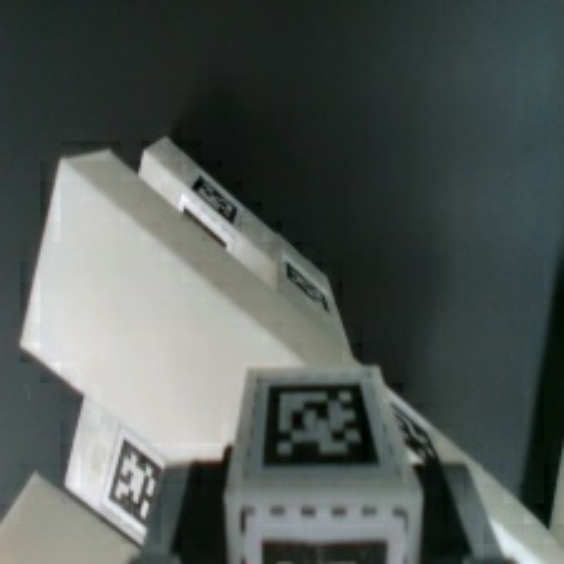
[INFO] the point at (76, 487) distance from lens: 178 millimeters
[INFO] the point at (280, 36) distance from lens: 193 millimeters
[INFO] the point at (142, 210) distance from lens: 103 millimeters
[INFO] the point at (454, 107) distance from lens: 200 millimeters
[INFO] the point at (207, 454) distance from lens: 103 millimeters
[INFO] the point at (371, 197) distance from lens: 204 millimeters
